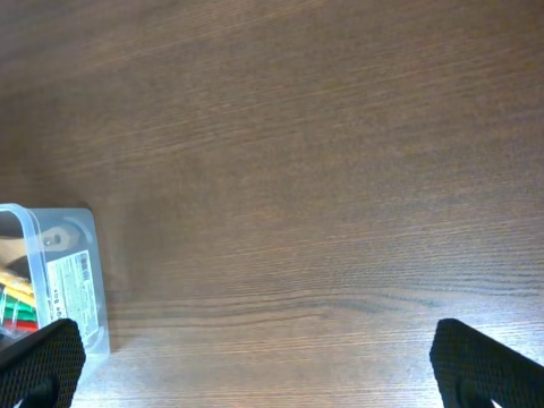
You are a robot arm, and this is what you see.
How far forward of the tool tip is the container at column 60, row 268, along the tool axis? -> ~0.188 metres.
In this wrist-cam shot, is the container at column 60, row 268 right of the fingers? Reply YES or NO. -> NO.
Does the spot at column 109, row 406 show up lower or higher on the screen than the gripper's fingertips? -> Lower.
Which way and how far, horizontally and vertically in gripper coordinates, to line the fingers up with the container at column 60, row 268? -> Left: 0.166 metres / down: 0.109 metres.
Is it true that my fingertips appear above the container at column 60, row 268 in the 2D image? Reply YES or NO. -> NO.
